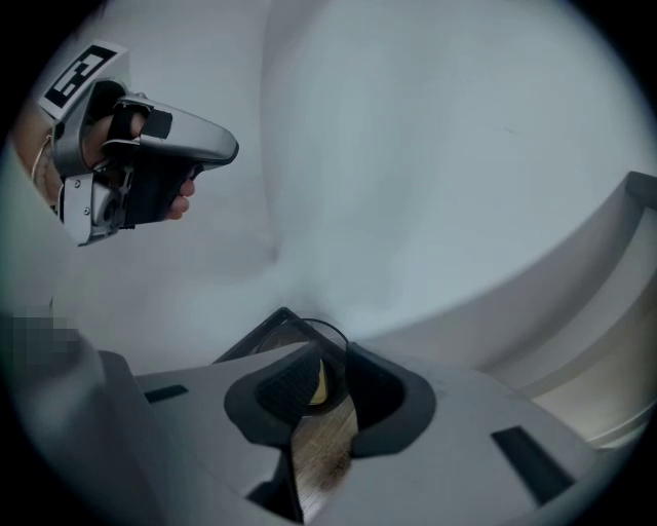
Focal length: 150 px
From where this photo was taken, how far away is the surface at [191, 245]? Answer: ~9.9 inches.
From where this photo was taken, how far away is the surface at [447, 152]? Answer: ~4.6 inches.
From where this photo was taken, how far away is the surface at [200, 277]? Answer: ~11.3 inches.
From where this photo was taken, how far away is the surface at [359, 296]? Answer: ~12.0 inches.
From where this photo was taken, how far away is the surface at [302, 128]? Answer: ~7.9 inches.
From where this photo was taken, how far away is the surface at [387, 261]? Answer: ~9.2 inches.
